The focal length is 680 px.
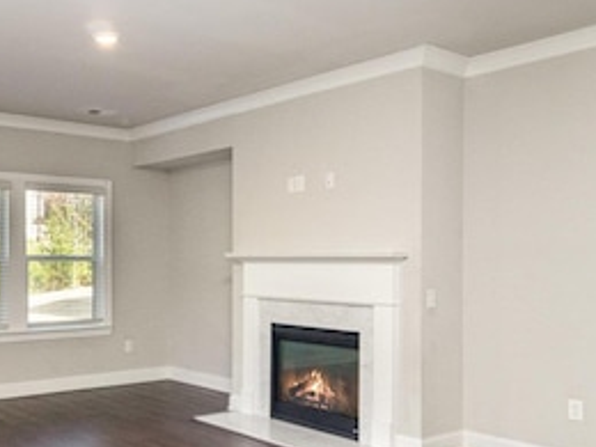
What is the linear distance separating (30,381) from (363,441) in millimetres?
3347

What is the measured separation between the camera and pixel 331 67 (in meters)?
5.40

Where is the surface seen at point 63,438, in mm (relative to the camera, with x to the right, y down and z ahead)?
(-1751, 1617, 4784)

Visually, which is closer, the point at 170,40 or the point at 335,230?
the point at 170,40

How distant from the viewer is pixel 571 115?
4927 mm

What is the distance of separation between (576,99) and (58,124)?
14.9 ft

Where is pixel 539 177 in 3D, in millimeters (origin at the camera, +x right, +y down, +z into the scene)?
(1529, -277, 5029)

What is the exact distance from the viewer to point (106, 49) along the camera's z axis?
15.1 feet

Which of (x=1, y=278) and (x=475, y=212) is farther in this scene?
(x=1, y=278)

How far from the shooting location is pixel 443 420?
505cm

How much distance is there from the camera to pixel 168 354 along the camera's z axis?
762 cm

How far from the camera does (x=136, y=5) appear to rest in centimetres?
390

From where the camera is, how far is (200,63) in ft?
16.7

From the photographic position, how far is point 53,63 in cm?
480

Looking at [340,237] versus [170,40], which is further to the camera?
[340,237]

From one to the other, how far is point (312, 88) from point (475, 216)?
1569 millimetres

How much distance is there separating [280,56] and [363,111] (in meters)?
0.75

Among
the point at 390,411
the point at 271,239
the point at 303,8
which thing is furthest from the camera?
the point at 271,239

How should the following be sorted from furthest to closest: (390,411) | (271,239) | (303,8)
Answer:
(271,239)
(390,411)
(303,8)

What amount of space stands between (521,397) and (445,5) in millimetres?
2602

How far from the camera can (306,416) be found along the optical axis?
18.2ft

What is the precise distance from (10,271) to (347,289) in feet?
10.9

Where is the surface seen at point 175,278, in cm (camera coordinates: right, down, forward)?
(-141, 63, 766)
